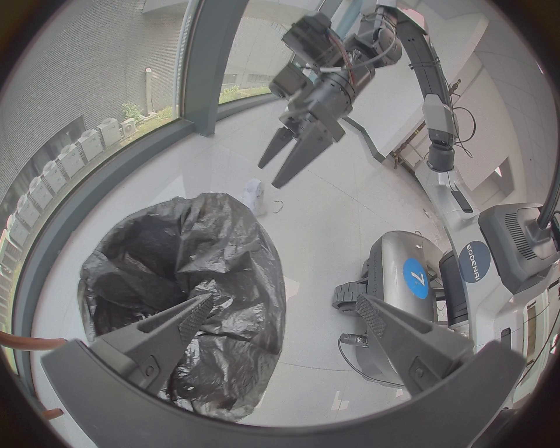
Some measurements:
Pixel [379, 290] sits 10.4 inches from the camera.
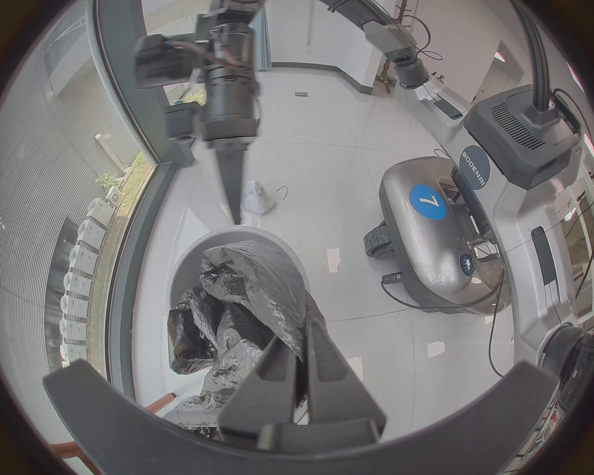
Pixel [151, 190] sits 20.2 inches from the camera.
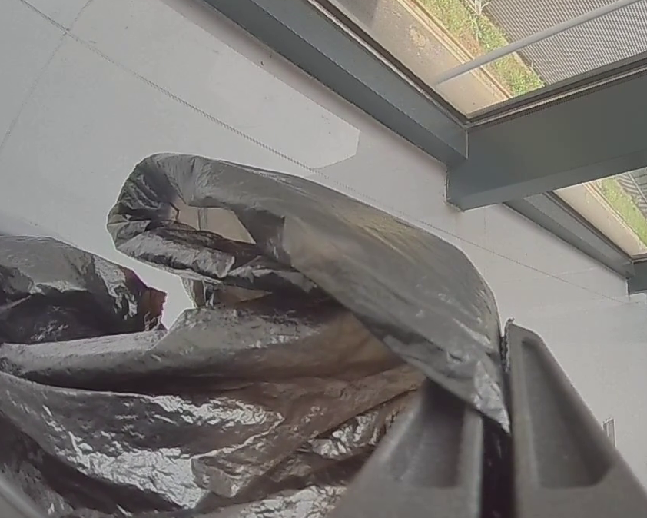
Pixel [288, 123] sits 21.3 inches from the camera.
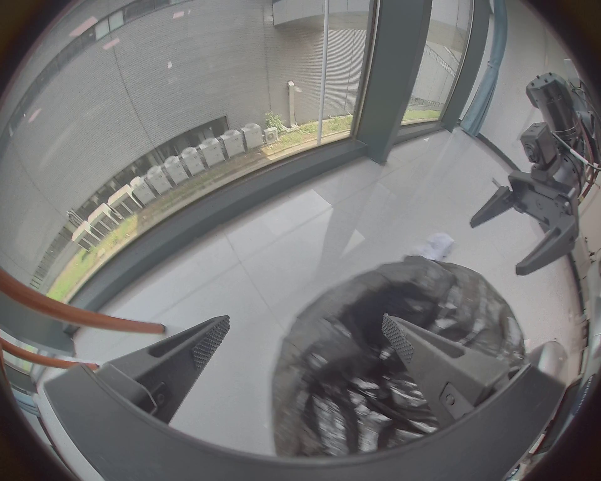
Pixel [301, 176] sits 19.8 inches from the camera.
